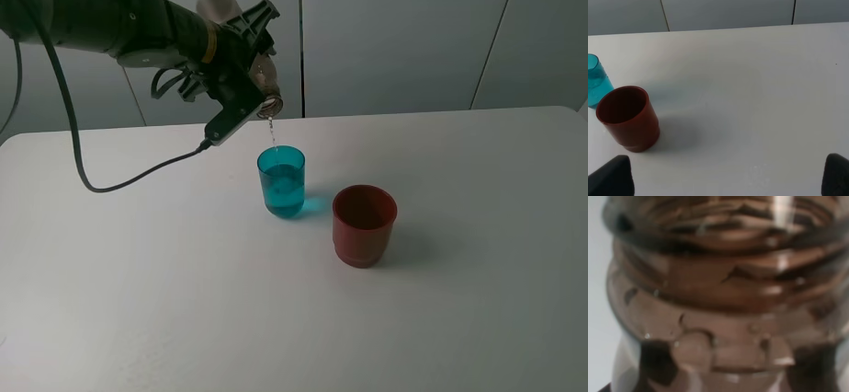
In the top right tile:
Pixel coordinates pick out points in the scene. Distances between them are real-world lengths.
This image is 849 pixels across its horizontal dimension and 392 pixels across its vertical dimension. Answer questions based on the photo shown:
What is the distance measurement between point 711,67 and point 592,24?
0.51 meters

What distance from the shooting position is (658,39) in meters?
0.60

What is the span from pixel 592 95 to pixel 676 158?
0.20 m

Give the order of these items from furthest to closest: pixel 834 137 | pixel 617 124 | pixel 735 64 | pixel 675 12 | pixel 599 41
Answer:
pixel 675 12, pixel 599 41, pixel 735 64, pixel 834 137, pixel 617 124

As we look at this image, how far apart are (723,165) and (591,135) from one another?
0.24 m

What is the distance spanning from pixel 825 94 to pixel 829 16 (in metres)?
0.36

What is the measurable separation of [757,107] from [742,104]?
0.090ft

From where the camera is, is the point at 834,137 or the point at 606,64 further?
the point at 606,64

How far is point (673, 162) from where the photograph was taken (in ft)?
1.29

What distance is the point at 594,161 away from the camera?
0.40 m

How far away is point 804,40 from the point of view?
0.57 meters

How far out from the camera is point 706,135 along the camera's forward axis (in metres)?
0.42

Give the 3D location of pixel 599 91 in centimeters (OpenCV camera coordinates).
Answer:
(-21.6, -1.1, 45.0)

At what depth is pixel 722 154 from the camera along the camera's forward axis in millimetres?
395

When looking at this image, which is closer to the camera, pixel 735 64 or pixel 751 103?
pixel 751 103

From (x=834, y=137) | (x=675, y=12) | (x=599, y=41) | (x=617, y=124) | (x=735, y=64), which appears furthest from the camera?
(x=675, y=12)

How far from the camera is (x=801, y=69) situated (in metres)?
0.51

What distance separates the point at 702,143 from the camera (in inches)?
16.15

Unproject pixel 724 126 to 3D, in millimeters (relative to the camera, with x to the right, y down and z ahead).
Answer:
(9, 49, 428)

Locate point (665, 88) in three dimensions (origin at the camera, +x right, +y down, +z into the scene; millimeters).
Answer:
(-108, -19, 498)

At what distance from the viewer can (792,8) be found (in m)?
0.71

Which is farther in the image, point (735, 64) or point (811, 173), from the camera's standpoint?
point (735, 64)

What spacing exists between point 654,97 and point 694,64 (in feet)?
0.38
